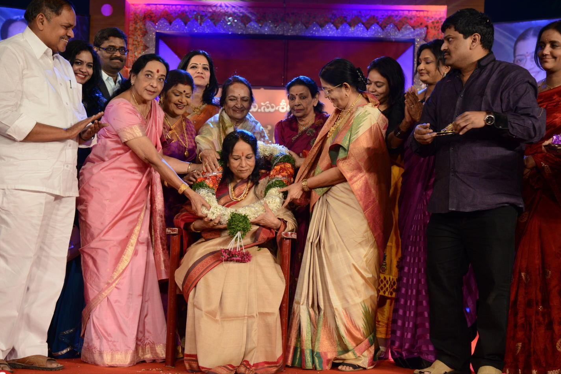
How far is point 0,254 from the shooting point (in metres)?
3.11

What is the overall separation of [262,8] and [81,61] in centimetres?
416

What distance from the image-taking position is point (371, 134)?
12.1 feet

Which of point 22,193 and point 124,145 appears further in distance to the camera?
point 124,145

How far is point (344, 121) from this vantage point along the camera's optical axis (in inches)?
148

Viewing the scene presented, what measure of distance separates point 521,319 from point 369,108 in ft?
5.05

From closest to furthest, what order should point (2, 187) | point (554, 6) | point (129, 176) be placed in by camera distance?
point (2, 187), point (129, 176), point (554, 6)

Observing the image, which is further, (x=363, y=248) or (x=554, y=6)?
(x=554, y=6)

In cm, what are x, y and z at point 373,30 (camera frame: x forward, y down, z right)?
(764, -202, 120)

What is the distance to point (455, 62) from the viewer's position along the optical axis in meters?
3.23

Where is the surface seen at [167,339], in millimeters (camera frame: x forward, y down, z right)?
(3519, 915, -675)

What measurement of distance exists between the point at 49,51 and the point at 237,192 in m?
1.38

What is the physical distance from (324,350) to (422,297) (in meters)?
0.69

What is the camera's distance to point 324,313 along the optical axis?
141 inches

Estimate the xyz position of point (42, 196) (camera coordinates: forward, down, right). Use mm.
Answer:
(3186, 53, -1289)

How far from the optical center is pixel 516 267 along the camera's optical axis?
11.0ft

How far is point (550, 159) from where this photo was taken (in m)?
3.24

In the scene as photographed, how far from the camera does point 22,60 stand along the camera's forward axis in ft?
10.5

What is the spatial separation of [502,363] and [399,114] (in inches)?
67.5

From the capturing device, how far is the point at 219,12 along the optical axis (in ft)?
25.0

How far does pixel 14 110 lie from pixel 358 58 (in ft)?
18.0

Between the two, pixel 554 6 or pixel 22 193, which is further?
pixel 554 6

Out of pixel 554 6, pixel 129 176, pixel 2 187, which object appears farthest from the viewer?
pixel 554 6
